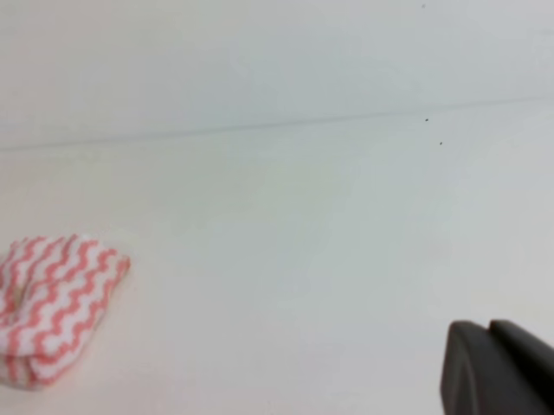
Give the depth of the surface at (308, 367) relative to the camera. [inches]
12.3 inches
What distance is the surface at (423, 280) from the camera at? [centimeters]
36.8 centimeters
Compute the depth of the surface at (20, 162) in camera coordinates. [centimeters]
52.8 centimeters
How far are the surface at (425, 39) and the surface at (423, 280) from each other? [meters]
0.280 meters
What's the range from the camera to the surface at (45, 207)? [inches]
18.2 inches
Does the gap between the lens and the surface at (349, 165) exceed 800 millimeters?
no
